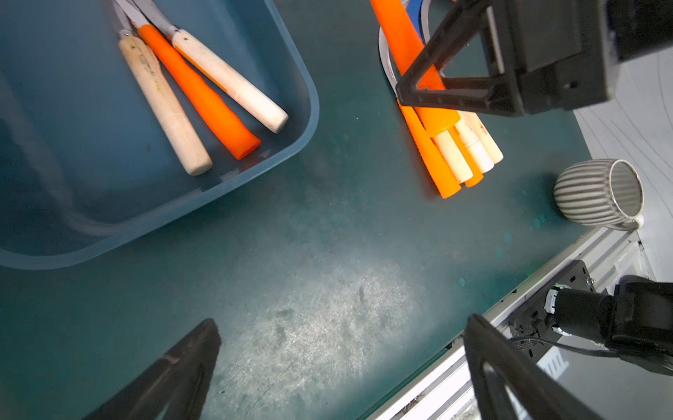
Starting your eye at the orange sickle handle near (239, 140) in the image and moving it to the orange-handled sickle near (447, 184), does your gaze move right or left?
right

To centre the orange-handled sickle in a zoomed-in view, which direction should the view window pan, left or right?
right

